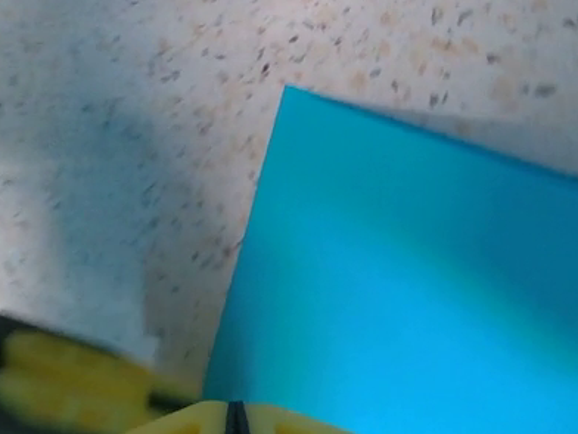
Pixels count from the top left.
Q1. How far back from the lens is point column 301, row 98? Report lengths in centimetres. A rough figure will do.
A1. ~14 centimetres

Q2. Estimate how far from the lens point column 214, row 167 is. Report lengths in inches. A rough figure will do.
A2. ~6 inches

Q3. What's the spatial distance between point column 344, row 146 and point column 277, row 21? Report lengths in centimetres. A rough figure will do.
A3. ~4 centimetres

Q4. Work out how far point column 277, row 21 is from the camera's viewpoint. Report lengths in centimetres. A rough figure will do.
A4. ~14 centimetres

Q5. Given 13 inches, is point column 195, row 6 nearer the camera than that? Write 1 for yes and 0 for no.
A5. 1

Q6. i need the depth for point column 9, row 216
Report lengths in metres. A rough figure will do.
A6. ~0.22 metres

